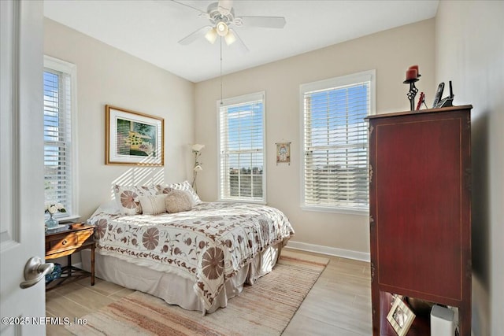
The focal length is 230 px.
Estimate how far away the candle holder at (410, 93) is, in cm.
162.3
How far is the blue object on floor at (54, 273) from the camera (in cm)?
246.3
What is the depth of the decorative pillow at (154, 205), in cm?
300.8
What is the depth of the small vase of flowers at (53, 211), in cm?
231.2
